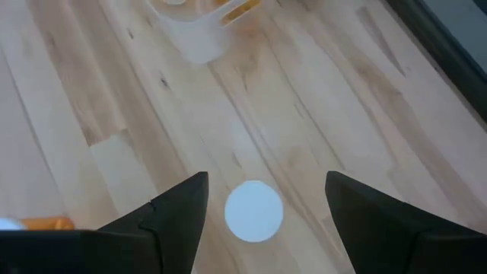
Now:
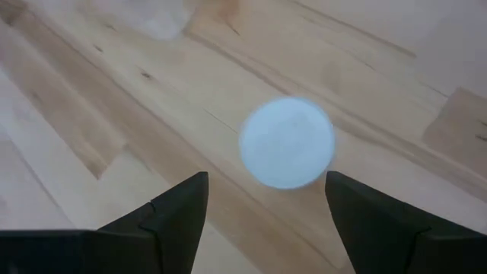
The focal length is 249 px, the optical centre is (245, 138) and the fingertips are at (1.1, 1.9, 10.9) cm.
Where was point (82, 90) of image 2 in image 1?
[101, 61]
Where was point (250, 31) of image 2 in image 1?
[256, 93]
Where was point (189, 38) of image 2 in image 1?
[210, 71]
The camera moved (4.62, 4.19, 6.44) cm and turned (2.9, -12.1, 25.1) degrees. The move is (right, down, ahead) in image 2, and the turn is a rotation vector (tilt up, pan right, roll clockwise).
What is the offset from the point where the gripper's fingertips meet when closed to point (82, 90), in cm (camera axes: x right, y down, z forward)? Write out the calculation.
Match in image 1: (101, 61)
Lens distortion: small
Without the rotation = (101, 61) rotated by (-2.9, 12.1, -25.1) degrees = (150, 131)
Disparity in x = 150 - 82 = 68 px
Pixels from centre = 150 - 245 = -95 px
Depth = (focal length * move right - pixels from centre * move ahead) / disparity = (249 * 4.62 - (-95) * 6.44) / 68 = (1150.38 - (-611.8)) / 68 = 1762.18 / 68 = 25.9 cm
Right of the camera ~ -17.1 cm
Down from the camera ~ -5.1 cm
Offset = (right, down, depth) - fingertips = (-17.1, -5.1, 25.9) - (1.1, 1.9, 10.9) = (-18.2, -7.0, 15.0) cm
Between the fingers? no
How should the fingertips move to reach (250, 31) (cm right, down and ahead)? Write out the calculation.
Match in image 1: (256, 93)
Lens distortion: small
Without the rotation = (256, 93) rotated by (-2.9, 12.1, -25.1) degrees = (290, 93)
Disparity in y = 93 - 31 = 62 px
Pixels from centre = 93 - 138 = -45 px
Depth = (focal length * move down - pixels from centre * move ahead) / disparity = (249 * 4.19 - (-45) * 6.44) / 62 = (1043.31 - (-289.8)) / 62 = 1333.11 / 62 = 21.5 cm
Right of the camera = (x - centre x) * depth / focal length = (250 - 245) * 21.5 / 249 = 0.4 cm
Down from the camera = (y - centre y) * depth / focal length = (31 - 138) * 21.5 / 249 = -9.2 cm
Offset = (right, down, depth) - fingertips = (0.4, -9.2, 21.5) - (1.1, 1.9, 10.9) = (-0.7, -11.1, 10.6) cm
Between the fingers? no
